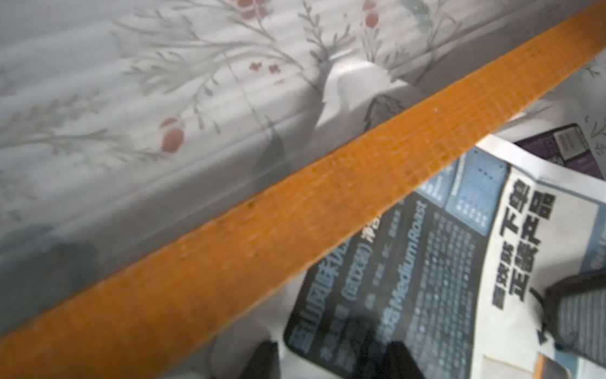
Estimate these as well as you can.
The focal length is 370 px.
Input: does point (194, 365) sit closer to the lens than point (536, 16) does
Output: yes
Input: By how much does the camera's distance to point (429, 306) exceed its distance to point (159, 97)?
Output: About 2.2 centimeters.
Input: the depth at point (404, 245)?
Output: Point (404, 245) sits about 12.2 centimeters away.
Input: From where this photo was taken, how far away is point (0, 102)?
Output: Approximately 8.7 centimeters.
Input: Camera-to-point (115, 172) range?
Output: It's 9.4 centimeters away.
Input: Kindly provide the distance between point (194, 365) and point (0, 102).
Output: Best guess: 7.3 centimeters.
Input: I'd like to know the distance between point (159, 97) and point (404, 245).
Output: About 8.6 centimeters.
